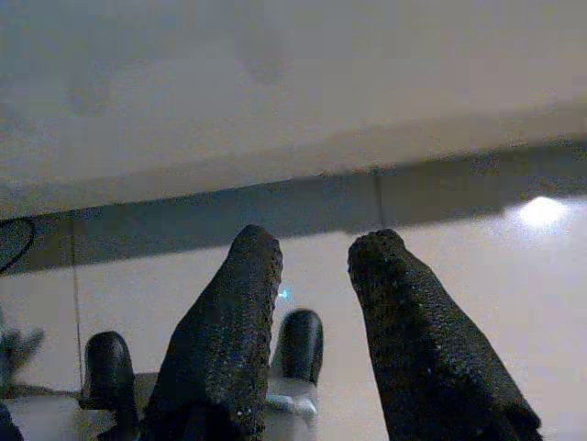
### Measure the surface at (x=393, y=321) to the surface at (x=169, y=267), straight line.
It comes to 62.9 cm.

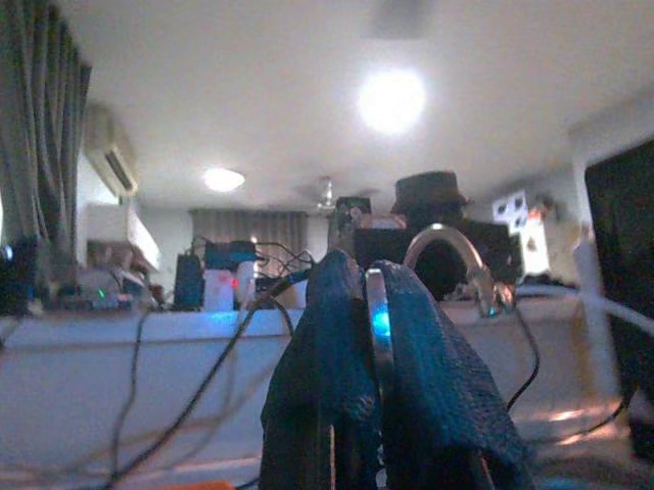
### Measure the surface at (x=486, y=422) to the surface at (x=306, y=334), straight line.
It comes to 3.1 cm.

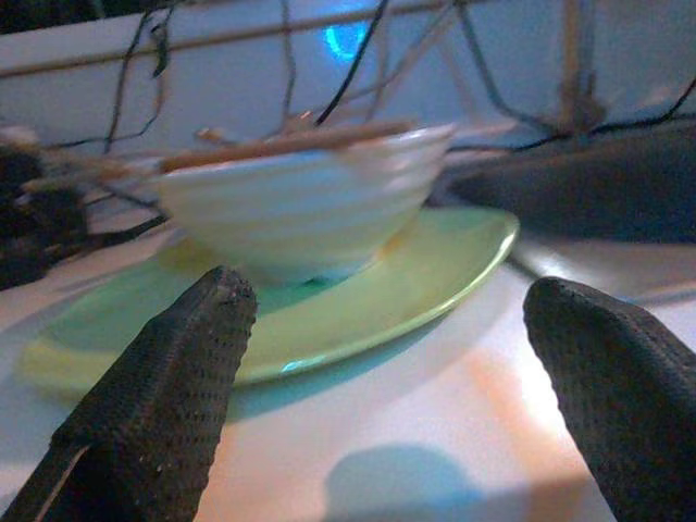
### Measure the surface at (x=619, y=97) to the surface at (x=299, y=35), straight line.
It comes to 44.5 cm.

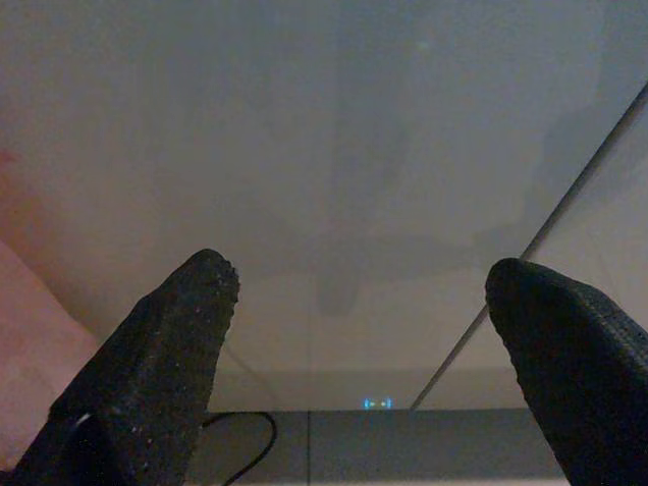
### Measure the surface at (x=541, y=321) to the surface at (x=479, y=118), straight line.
It comes to 10.3 cm.

